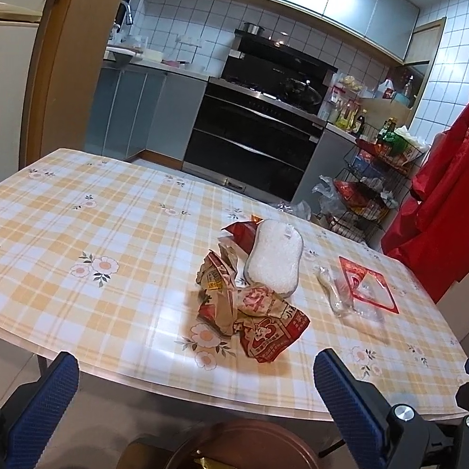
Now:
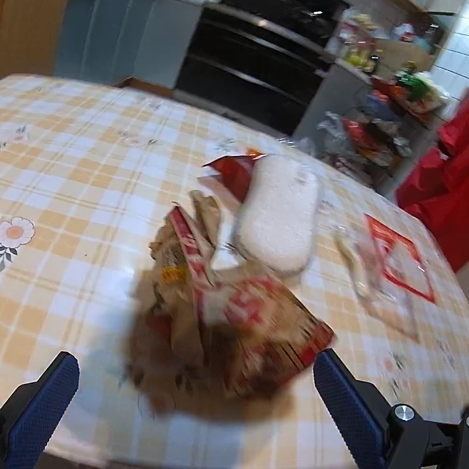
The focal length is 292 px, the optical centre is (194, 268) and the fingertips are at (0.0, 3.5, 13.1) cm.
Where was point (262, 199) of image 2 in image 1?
[262, 250]
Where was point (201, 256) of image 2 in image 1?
[229, 275]
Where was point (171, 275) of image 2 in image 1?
[213, 286]
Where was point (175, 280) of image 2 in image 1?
[216, 288]
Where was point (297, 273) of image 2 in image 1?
[287, 295]
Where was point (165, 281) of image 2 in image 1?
[210, 288]
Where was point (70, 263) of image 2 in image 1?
[145, 285]
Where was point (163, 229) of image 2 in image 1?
[203, 265]
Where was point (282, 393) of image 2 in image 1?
[282, 361]
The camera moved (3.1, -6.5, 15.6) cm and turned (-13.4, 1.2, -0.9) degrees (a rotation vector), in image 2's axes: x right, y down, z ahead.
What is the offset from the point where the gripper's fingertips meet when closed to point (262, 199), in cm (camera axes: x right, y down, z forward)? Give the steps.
Match in image 1: (262, 250)
Lens distortion: too large to triangulate
Depth: about 30.9 cm
Right of the camera: about 7.5 cm
Down from the camera: about -7.6 cm
Offset = (right, down, depth) - fingertips = (7.5, -7.6, 30.9) - (0.0, 3.5, 13.1) = (7.5, -11.1, 17.8) cm
Is that point where the fingertips would close? no
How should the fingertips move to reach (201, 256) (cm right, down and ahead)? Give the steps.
Match in image 1: (229, 275)
Lens distortion: small
Without the rotation = (229, 275) rotated by (13.4, -1.2, 0.9) degrees = (224, 206)
Disparity in y = 206 - 256 = -50 px
Pixels from centre = 206 - 268 = -62 px
Depth = (focal length * move down - pixels from centre * move ahead) / disparity = (292 * (-6.5) - (-62) * 15.6) / (-50) = (-1898 - (-967.2)) / (-50) = -930.8 / (-50) = 18.6 cm
Right of the camera = (x - centre x) * depth / focal length = (201 - 194) * 18.6 / 292 = 0.4 cm
Down from the camera = (y - centre y) * depth / focal length = (256 - 268) * 18.6 / 292 = -0.8 cm
Offset = (right, down, depth) - fingertips = (0.4, -0.8, 18.6) - (0.0, 3.5, 13.1) = (0.4, -4.3, 5.5) cm
Is that point where the fingertips would close? no
